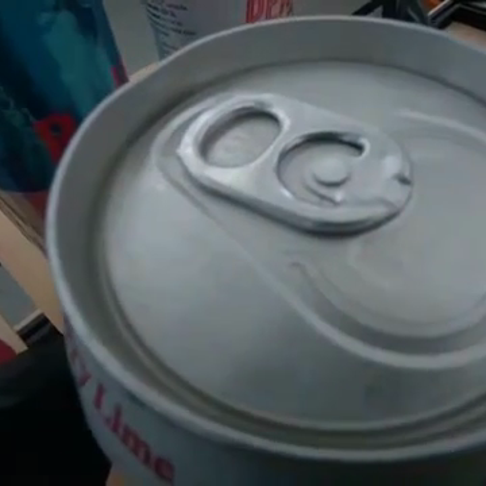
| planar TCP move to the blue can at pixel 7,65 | 6.9 cm left, 6.0 cm up. |
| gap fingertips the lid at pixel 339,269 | 4.5 cm. |
